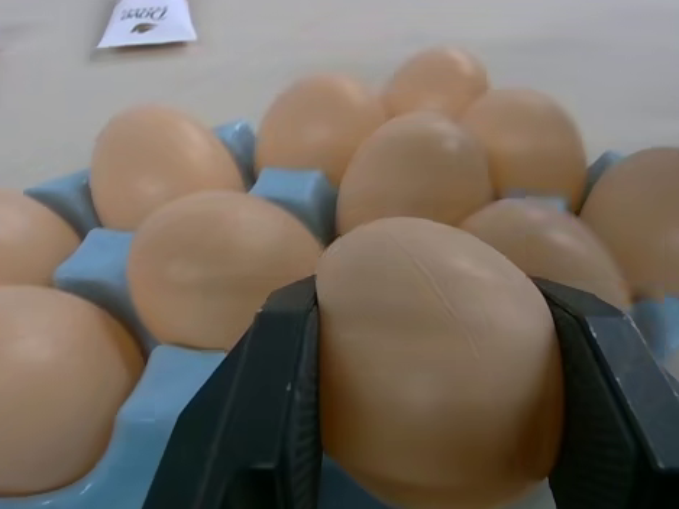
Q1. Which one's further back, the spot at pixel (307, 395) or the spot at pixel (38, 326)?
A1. spot at pixel (38, 326)

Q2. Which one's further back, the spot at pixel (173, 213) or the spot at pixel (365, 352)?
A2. spot at pixel (173, 213)

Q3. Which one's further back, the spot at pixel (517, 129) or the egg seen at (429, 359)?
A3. spot at pixel (517, 129)

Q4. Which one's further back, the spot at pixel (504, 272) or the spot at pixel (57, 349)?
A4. spot at pixel (57, 349)

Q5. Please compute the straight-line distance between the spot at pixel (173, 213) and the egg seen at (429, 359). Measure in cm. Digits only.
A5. 7.2

